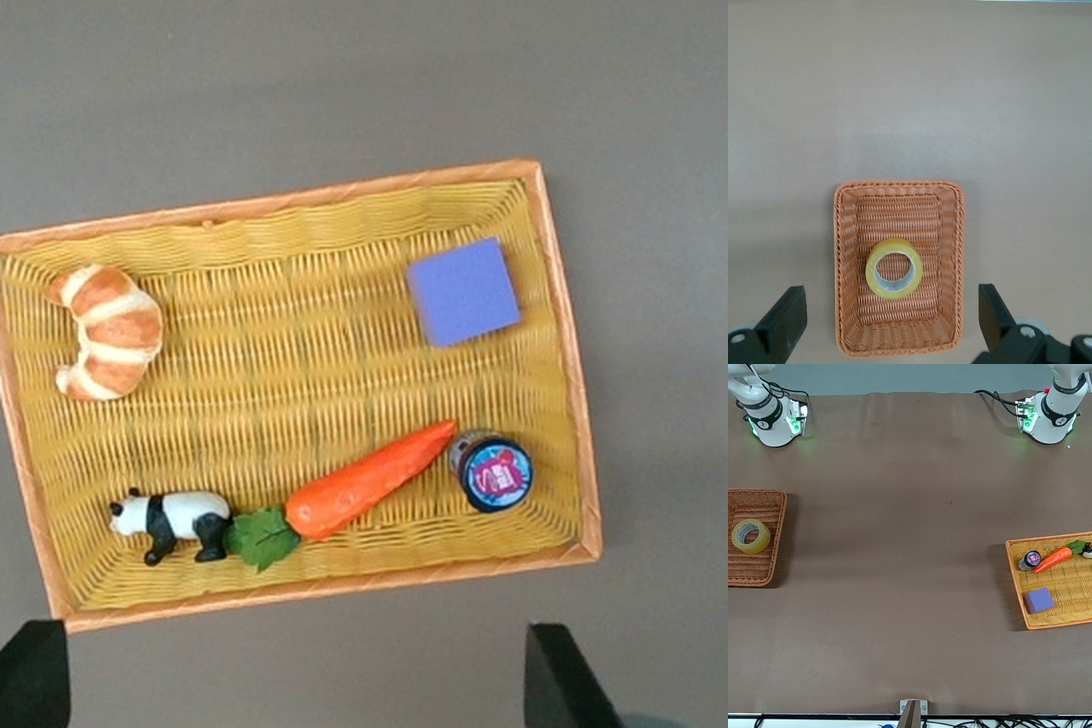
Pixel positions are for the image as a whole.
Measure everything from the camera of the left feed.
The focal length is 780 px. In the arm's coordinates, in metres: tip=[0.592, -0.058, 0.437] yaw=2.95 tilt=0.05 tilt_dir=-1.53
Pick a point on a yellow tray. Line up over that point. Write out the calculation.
Yellow tray: pixel (301, 368)
Spot straight below the gripper: (340, 436)
Error right in the image ~ -0.028 m
Error up in the image ~ 0.054 m
Image right, in the arm's axes = (cos(yaw), sin(yaw)) = (cos(2.95), sin(2.95)) = (-0.982, 0.190)
Image up, in the arm's axes = (-sin(yaw), cos(yaw)) = (-0.190, -0.982)
Move = error right * image right + error up * image up = -0.028 * (-0.982, 0.190) + 0.054 * (-0.190, -0.982) = (0.017, -0.058) m
New position = tip + move = (0.592, -0.058) + (0.017, -0.058) = (0.609, -0.116) m
Distance to move = sqrt(0.017**2 + (-0.058)**2) = 0.060 m
Lined up before moving (within 0.02 m)? 0.060 >= 0.02, so no
